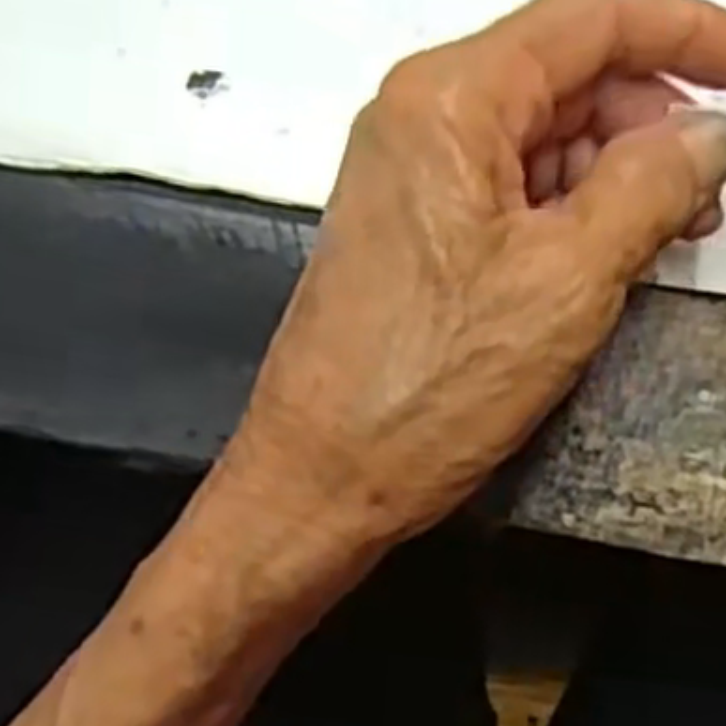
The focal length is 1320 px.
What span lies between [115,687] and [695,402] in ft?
0.459

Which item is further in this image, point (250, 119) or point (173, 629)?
point (250, 119)

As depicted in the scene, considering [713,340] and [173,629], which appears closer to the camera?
[173,629]

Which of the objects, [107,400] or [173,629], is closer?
[173,629]

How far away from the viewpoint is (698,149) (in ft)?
0.783

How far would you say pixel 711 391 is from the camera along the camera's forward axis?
0.292 m

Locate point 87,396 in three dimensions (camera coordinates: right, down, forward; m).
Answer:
(-0.059, 0.007, 0.283)

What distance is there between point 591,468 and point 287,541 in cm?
9.9

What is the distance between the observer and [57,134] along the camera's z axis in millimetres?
284

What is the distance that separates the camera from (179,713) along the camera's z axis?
227mm

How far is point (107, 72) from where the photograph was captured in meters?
0.291

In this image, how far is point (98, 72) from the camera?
291 mm

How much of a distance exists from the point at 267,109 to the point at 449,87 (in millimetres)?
82

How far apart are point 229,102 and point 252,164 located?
0.018 metres

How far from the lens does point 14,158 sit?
11.06 inches

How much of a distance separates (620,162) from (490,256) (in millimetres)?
35

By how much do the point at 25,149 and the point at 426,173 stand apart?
10.9 cm

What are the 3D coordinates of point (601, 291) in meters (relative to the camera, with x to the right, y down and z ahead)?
(0.039, -0.012, 0.216)

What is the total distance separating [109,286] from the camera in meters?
0.284

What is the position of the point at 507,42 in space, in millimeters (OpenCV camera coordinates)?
(25, -55, 224)

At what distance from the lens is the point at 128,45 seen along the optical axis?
293mm
